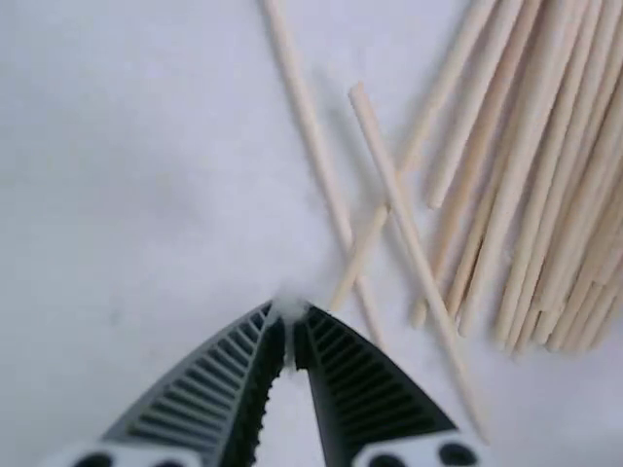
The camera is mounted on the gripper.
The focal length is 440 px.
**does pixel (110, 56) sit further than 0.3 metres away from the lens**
no

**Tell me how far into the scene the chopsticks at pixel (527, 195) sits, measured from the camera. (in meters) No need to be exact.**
0.16 metres

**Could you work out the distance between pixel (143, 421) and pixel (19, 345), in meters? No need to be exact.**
0.15 metres

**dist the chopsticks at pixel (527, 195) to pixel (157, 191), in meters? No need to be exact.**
0.14 metres

